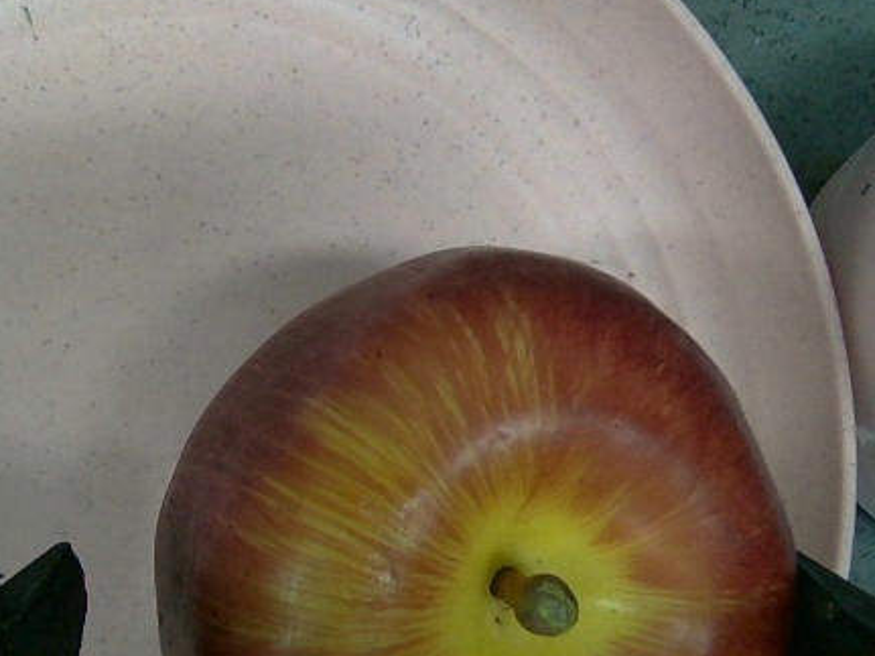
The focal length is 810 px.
Suppose a fan blew on the plate located at 21,175 from the side that faces the centre of the picture. Which way would it get pushed, left or right? -> left
Is there more horizontal room between the plate located at 21,175 and the left edge of the photo than between it and the right edge? -> no
